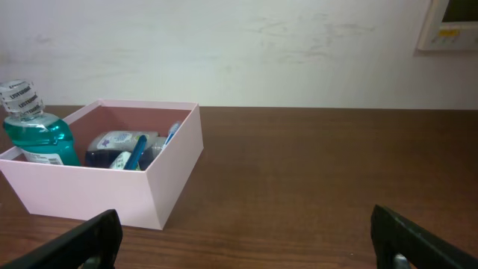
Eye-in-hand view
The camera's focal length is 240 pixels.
Query: The mouthwash bottle at <39, 133> closer than 16 centimetres to the fingertips? Return a boolean.
Result: False
Query: Which way is the soap box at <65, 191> from the fingertips, left or right, and how far?
Result: Left: 20.5 centimetres.
Query: Quick one: depth of the soap box?
Result: 28.5 centimetres.
